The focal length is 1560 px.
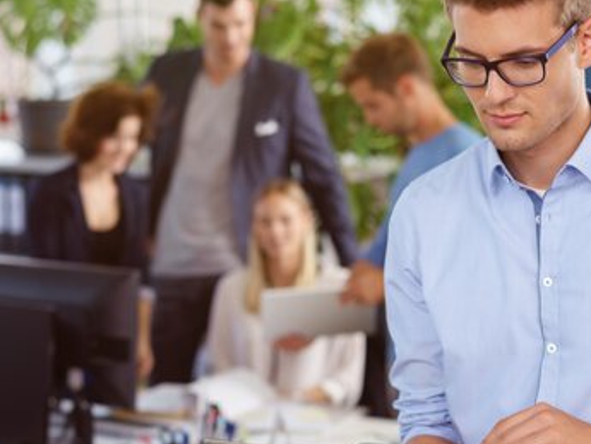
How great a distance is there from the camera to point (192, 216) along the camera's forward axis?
15.1ft

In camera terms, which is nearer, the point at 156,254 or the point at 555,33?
the point at 555,33

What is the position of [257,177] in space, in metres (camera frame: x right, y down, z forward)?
(-0.11, -0.13, 4.52)

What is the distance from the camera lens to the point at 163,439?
3.13 metres

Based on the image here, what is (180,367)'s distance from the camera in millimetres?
4629

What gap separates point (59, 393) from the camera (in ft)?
11.3

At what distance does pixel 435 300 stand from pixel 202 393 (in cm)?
191

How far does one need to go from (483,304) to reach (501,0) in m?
0.35

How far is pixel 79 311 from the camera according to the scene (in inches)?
133

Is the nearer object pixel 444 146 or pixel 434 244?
pixel 434 244

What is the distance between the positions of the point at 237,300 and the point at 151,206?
562 millimetres

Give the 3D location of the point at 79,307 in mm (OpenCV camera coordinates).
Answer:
(-470, 186, 3391)

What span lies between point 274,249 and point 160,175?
0.65m

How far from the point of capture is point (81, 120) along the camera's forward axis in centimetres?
431

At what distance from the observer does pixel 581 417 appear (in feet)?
5.70

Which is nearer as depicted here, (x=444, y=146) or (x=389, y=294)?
(x=389, y=294)

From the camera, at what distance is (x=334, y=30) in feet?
20.8

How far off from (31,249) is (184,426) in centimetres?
93

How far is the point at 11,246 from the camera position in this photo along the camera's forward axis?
19.9ft

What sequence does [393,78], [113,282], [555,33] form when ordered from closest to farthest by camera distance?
[555,33] → [113,282] → [393,78]

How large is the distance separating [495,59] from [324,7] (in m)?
4.81

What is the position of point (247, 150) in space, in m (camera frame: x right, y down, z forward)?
(-0.14, -0.21, 4.52)

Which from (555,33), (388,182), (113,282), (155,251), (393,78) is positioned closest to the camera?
(555,33)
